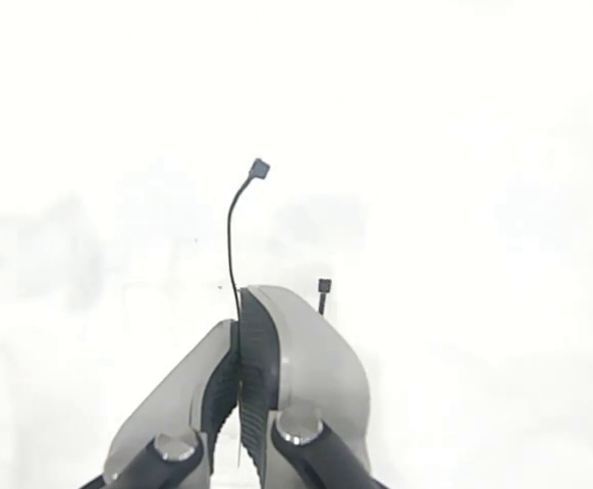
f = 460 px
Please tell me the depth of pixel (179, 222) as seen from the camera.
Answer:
8.9 inches
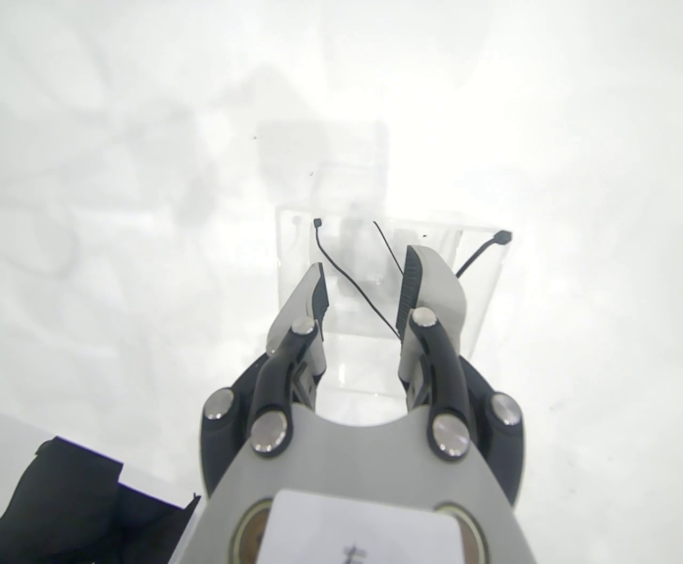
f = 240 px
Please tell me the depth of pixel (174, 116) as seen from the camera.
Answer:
4.8 inches
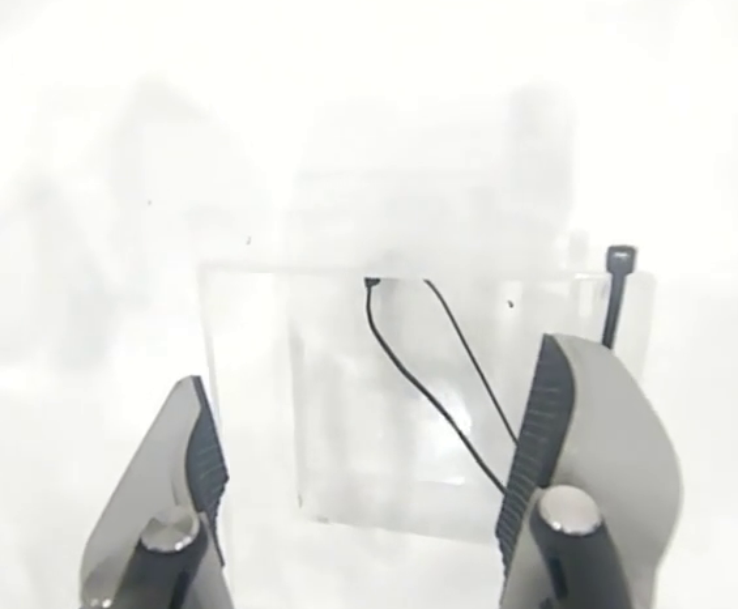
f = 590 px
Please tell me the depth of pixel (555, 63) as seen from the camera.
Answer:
5.6 inches
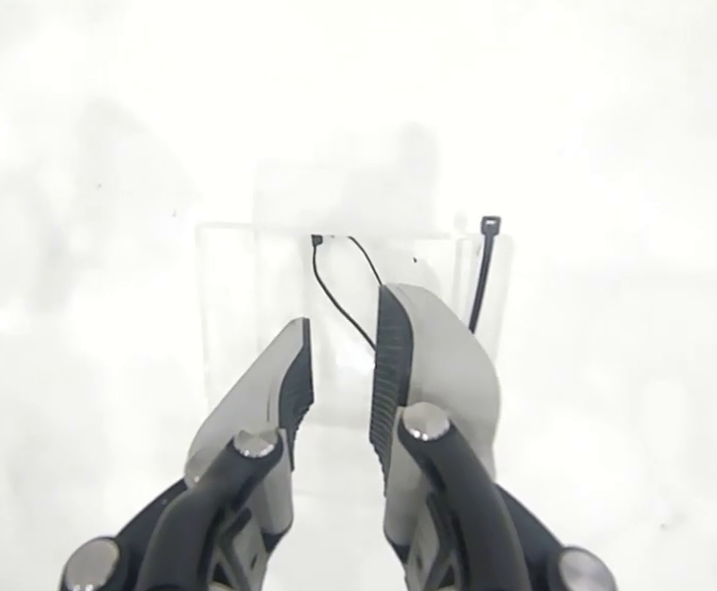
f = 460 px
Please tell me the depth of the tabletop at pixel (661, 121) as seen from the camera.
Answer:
6.0 inches
